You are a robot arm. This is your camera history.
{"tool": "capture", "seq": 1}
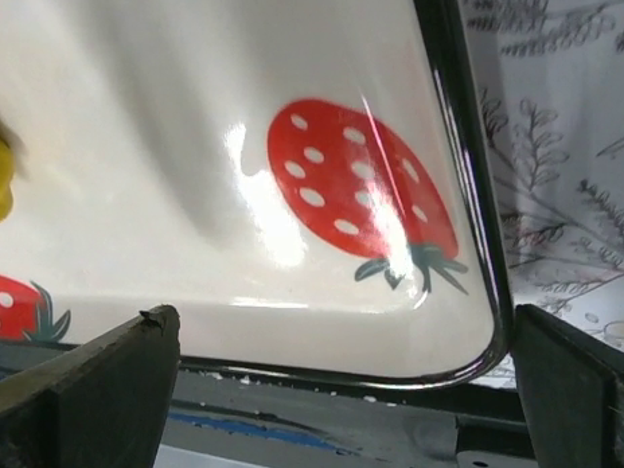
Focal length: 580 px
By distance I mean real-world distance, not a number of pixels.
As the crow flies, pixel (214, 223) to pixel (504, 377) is 109 mm.
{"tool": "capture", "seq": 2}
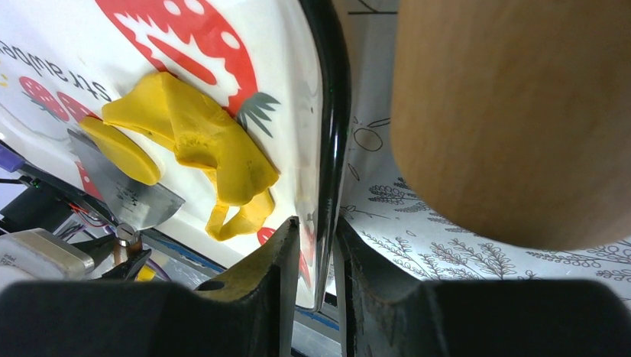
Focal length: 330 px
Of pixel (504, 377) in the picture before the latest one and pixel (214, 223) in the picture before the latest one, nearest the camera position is pixel (214, 223) in the picture before the latest one.
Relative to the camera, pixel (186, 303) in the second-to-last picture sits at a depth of 209 mm.
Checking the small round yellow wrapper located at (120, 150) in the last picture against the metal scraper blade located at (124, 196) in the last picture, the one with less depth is the small round yellow wrapper.
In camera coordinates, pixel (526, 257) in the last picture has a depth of 107 mm.
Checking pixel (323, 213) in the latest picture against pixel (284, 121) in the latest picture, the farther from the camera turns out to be pixel (323, 213) in the latest picture.
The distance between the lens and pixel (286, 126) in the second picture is 112 mm.
